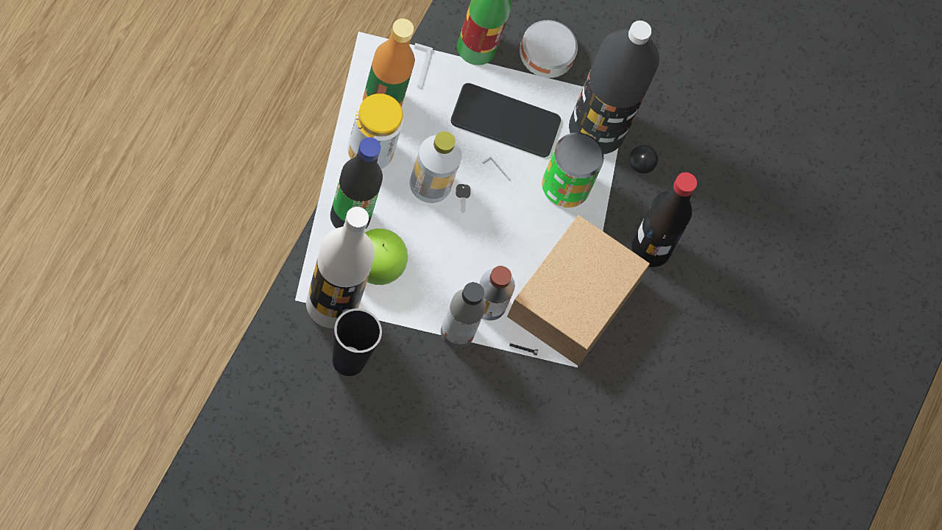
Query: At what distance from the camera does the can located at (548,48) appear (m)? Roughly is fine.
Result: 4.3
Query: What distance is the key located at (463,194) from the camera at (m)? Roughly is fine.
Result: 4.2
Query: I need the actual distance from the key located at (463,194) to point (450,444), not the on-screen one. Answer in m. Roughly is fine.
Result: 0.4
